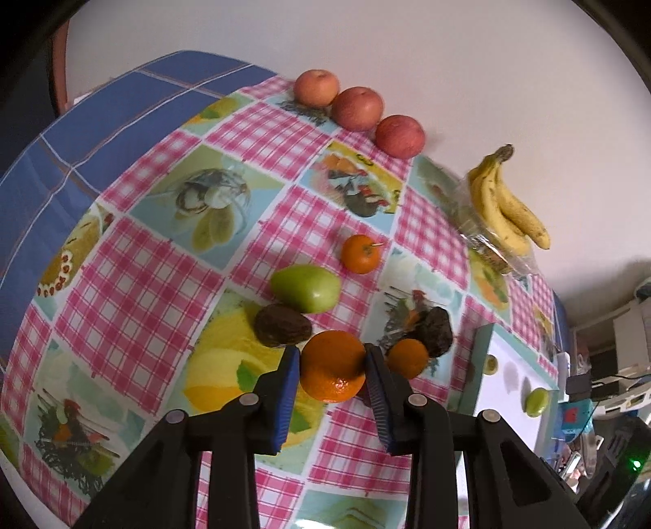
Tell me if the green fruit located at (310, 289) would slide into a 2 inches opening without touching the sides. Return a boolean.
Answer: True
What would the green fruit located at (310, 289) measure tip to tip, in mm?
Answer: Maybe 51 millimeters.
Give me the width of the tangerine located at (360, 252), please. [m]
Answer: I'd estimate 0.035 meters.
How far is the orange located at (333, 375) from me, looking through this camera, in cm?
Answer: Depth: 11.2 centimeters.
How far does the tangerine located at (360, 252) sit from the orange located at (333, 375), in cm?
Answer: Looks like 12.4 centimeters.
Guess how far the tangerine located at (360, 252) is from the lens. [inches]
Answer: 8.3 inches from the camera.
